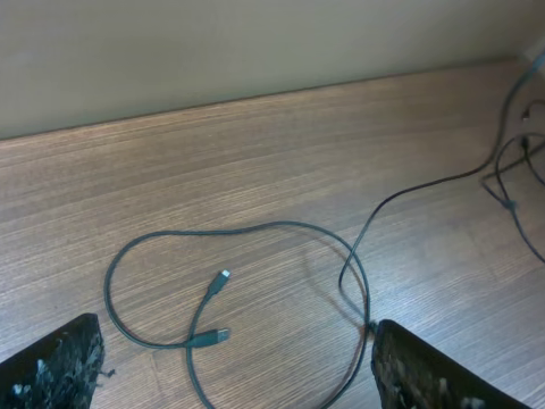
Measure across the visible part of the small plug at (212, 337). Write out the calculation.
Actual size ≈ 4.7 cm
Edges: (185, 344), (229, 333)
Size in the image = √((229 − 185)² + (344 − 333)²) = 45 px
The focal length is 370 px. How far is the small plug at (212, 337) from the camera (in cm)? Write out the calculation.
Distance = focal length × actual size / size in the image = 370 × 4.7 / 45 = 38.6 cm
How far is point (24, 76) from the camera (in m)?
0.373
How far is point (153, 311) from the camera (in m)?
0.383
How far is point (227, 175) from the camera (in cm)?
48.1
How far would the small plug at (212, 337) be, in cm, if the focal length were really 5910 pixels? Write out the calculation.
Distance = focal length × actual size / size in the image = 5910 × 4.7 / 45 = 617.3 cm
